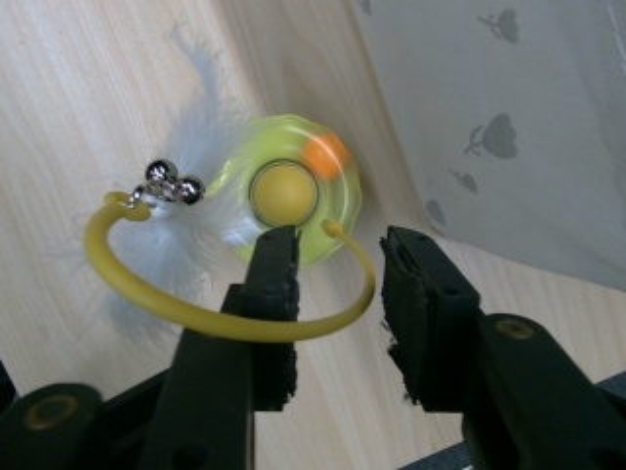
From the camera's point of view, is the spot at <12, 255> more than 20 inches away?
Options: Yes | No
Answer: No
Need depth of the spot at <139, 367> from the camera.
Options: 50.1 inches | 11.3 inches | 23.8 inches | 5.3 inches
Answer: 11.3 inches
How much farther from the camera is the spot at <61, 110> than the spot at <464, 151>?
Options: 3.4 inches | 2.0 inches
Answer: 2.0 inches
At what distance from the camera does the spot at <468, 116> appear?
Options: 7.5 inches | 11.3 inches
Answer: 7.5 inches
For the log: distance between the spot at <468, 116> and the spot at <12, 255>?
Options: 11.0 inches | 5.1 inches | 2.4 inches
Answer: 11.0 inches
